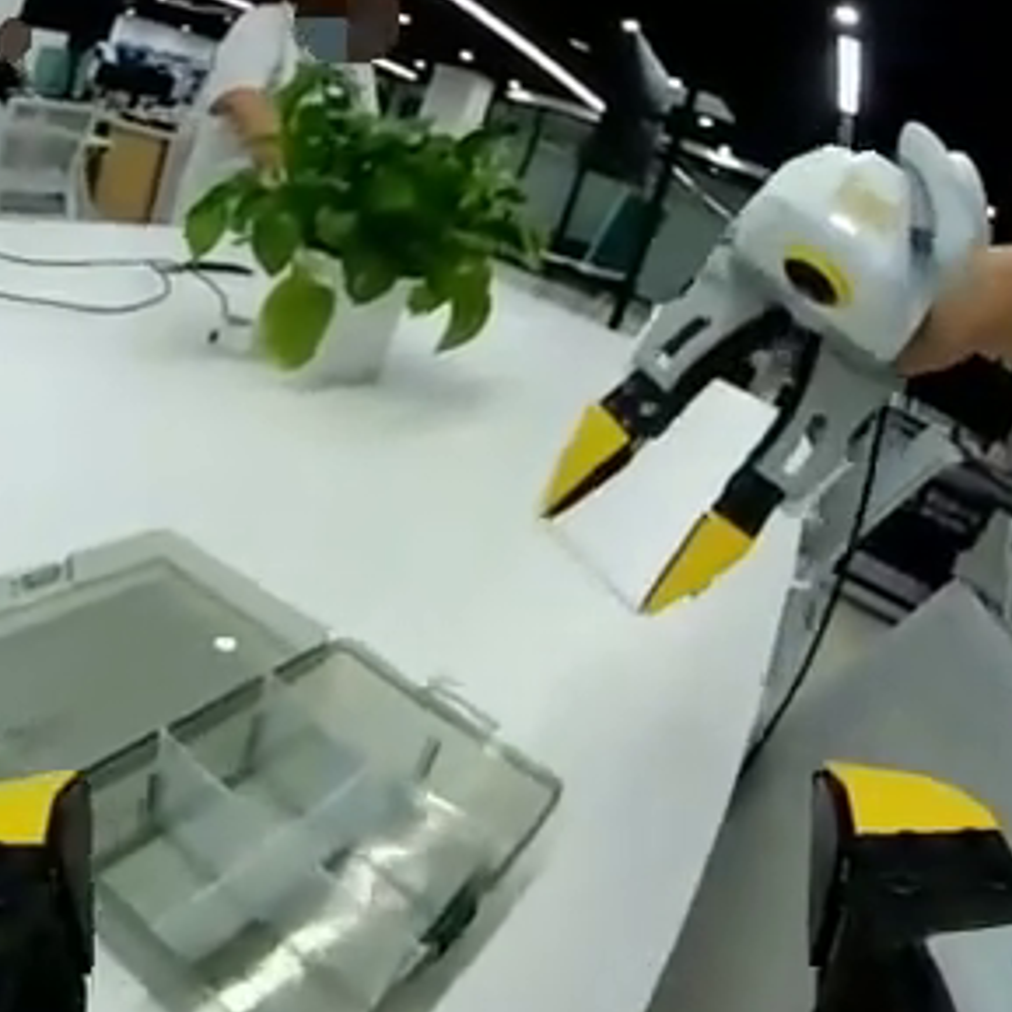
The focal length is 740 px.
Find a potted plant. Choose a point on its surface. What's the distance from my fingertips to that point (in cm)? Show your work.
Where the fingertips would meet: pixel (465, 804), depth ~ 11.6 cm
Potted plant: pixel (383, 218), depth ~ 65.2 cm
Ahead = object depth - fingertip depth = 65.2 - 11.6 = 53.6 cm
Right of the fingertips ~ -5.9 cm
Down from the fingertips ~ -27.9 cm
Distance = sqrt(ahead**2 + right**2 + down**2) = sqrt(53.6**2 + (-5.9)**2 + (-27.9)**2) = 60.7 cm
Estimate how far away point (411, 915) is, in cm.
23.5
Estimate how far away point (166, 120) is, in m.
4.105
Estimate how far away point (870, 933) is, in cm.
6.3
